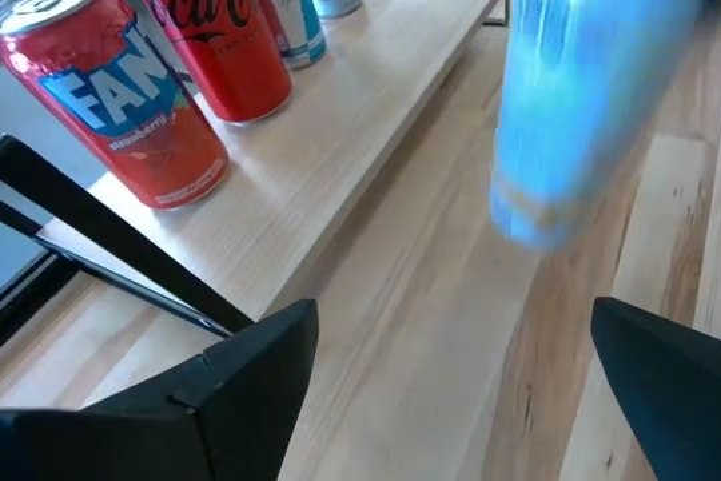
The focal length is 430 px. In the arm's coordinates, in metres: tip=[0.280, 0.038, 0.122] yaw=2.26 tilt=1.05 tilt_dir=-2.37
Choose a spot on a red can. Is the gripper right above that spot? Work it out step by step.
Red can: pixel (216, 28)
Spot straight below the gripper: (480, 457)
Gap right in the image ≈ -0.140 m
Gap up in the image ≈ 0.224 m
Image right, in the arm's axes = (cos(yaw), sin(yaw)) = (cos(2.26), sin(2.26)) = (-0.636, 0.772)
Image up, in the arm's axes = (-sin(yaw), cos(yaw)) = (-0.772, -0.636)
Move = gap right × image right + gap up × image up = -0.140 × (-0.636, 0.772) + 0.224 × (-0.772, -0.636) = (-0.084, -0.251) m
Target = tip + move = (0.280, 0.038) + (-0.084, -0.251) = (0.196, -0.213) m
Distance to move = √((-0.084)² + (-0.251)²) = 0.265 m
Lined up (within 0.02 m)? 0.265 ≥ 0.02, so no
